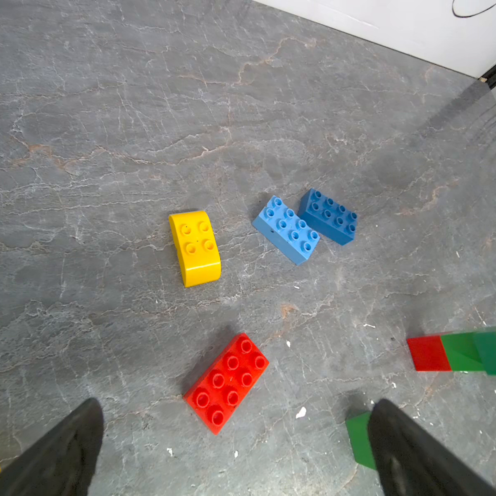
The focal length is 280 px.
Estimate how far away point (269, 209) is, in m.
0.27
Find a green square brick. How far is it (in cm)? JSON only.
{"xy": [357, 438], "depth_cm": 23.9}
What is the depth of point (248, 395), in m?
0.23
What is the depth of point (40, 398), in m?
0.18
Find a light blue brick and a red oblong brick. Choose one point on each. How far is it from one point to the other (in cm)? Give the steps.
Light blue brick: pixel (287, 230), depth ≈ 27.5 cm
Red oblong brick: pixel (227, 382), depth ≈ 20.8 cm
Gap in the image plane ≈ 12.6 cm
Depth gap = 27.5 − 20.8 = 6.7 cm
Distance = √(gap in the image plane² + depth gap²) = √(12.6² + 6.7²) = 14.3 cm
